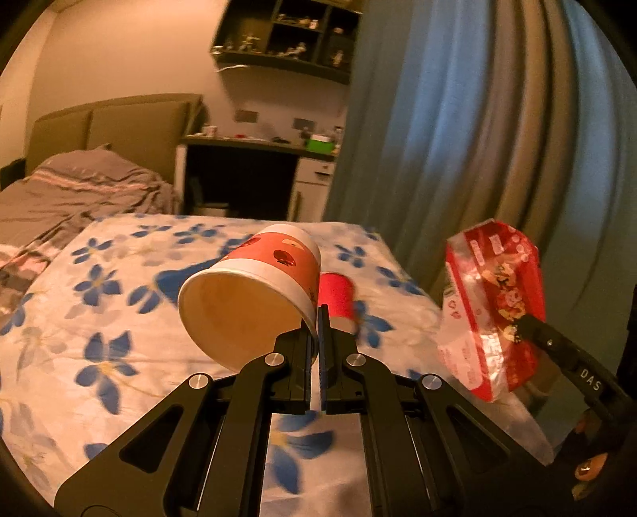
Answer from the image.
**What depth does the camera see the red cup at <338, 294> at? A rough figure will do. Answer absent if you can't see it.**
32 cm

**Find the distance between the desk and the camera. A rough figure will do. Answer absent if you can't see it.**
142 cm

**What's the distance to the spot at <315, 273> from the camera position? A rough figure will do.**
13 cm

**Point to a flowered bedspread. Answer absent if you can't see it.**
<120, 318>

